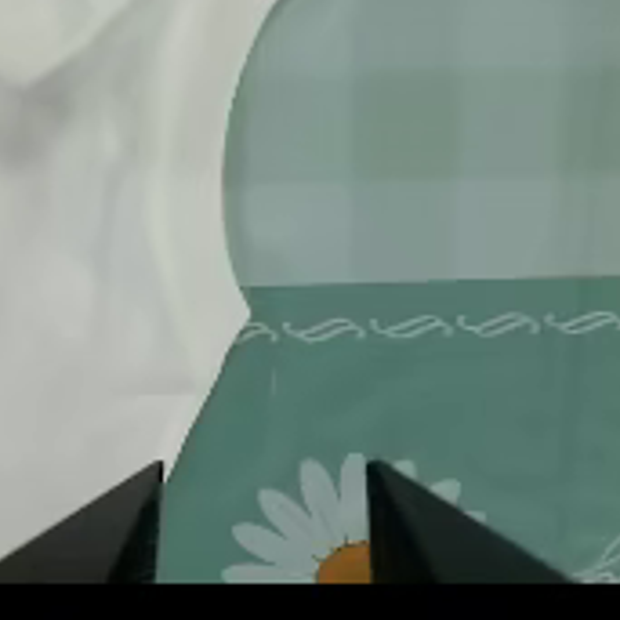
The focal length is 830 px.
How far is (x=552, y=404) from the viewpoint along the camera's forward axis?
0.362m

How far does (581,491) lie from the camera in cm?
37.3

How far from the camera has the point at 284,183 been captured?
327 mm

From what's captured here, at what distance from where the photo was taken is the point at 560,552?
0.378 metres

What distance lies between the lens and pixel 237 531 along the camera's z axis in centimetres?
36.4

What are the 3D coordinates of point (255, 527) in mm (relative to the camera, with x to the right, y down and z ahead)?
(-24, 96, 365)

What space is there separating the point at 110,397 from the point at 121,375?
0.43 inches

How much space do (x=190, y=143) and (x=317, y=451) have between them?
0.461 ft

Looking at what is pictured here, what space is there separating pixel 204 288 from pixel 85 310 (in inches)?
1.96

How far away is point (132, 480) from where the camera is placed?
178 mm

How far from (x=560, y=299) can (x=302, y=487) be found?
135mm

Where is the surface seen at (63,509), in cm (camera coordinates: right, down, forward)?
(-10.7, 8.7, 35.5)

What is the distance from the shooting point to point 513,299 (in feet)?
1.143

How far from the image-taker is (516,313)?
0.350 meters

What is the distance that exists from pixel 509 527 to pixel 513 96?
0.607 ft

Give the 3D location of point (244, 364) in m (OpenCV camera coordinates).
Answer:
(-0.027, 0.023, 0.346)

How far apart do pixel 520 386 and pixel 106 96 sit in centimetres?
20.6

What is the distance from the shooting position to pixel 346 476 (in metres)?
0.363
